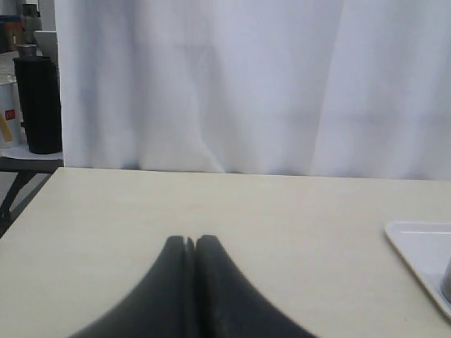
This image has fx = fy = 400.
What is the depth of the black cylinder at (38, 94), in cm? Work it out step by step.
Physical span ≈ 18.0 cm
Edge pixels: (33, 57), (47, 153)
Span in pixels = √((47 − 33)² + (153 − 57)²) = 97 px
Depth = focal length × physical span / span in pixels = 400 × 18.0 / 97 = 74.2 cm
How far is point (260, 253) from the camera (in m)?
0.482
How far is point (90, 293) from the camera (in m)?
0.412
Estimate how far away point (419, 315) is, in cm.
39.8
